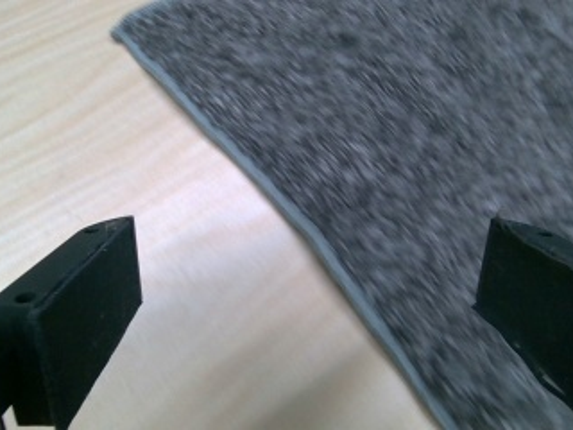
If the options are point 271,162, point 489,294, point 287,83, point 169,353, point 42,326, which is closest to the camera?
point 42,326

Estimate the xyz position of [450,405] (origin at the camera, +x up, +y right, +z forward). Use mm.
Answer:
(-63, 54, 129)

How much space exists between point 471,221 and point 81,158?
0.169 metres

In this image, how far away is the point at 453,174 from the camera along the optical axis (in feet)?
0.556

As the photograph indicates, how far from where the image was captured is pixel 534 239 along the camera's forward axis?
83 mm

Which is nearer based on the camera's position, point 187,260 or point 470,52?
point 187,260

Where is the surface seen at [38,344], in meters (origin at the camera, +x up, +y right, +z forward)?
(-0.021, -0.039, 0.060)

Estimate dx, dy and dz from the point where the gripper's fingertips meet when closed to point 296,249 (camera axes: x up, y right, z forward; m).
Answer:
(-0.006, -0.002, 0.039)

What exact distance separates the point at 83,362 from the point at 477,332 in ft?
0.418

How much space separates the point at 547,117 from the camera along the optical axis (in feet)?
0.608

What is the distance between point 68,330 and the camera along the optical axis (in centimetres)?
6.7

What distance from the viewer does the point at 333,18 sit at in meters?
0.215

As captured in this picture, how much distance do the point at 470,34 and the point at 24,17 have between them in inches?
9.72

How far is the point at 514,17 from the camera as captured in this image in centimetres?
21.8

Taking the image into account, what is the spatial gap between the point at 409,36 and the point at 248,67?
0.089m

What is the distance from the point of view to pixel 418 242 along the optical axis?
0.155 metres

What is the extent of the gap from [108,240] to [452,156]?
0.148 meters

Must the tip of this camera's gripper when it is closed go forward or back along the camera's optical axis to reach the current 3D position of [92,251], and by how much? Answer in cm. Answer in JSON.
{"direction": "back", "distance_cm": 3.7}

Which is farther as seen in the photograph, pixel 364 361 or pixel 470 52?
pixel 470 52

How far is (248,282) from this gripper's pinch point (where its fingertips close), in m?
0.043

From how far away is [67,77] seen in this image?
0.631 feet

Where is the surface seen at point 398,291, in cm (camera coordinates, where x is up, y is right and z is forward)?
(-2.8, 4.2, 14.6)

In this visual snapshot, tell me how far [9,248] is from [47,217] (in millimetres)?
18

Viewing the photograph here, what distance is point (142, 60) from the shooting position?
19.7 centimetres

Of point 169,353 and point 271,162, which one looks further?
point 271,162

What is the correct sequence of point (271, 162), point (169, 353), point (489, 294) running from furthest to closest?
point (271, 162) → point (169, 353) → point (489, 294)

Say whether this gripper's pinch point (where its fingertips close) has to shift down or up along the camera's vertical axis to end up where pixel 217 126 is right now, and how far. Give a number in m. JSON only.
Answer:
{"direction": "up", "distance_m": 0.048}
